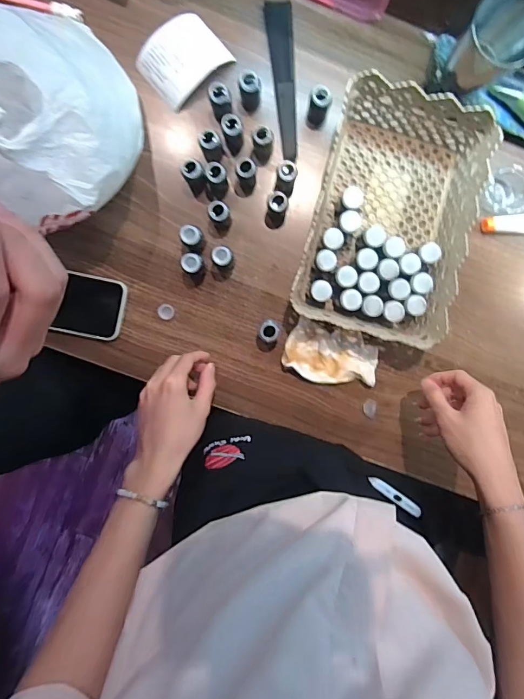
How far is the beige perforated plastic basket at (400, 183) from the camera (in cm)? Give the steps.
Endpoints: (413, 81), (344, 329)
True span ≈ 33.5 cm
Apparent span = √((413 − 344)² + (329 − 81)²) = 257 px
Focal length ≈ 420 px
Distance from the camera = focal length × true span ÷ apparent span = 420 × 33.5 ÷ 257 = 54.7 cm
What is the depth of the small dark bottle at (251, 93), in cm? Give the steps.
Endpoints: (247, 71), (254, 112)
True span ≈ 5.4 cm
Apparent span = √((254 − 247)² + (112 − 71)²) = 42 px
Distance from the camera = focal length × true span ÷ apparent span = 420 × 5.4 ÷ 42 = 54.0 cm
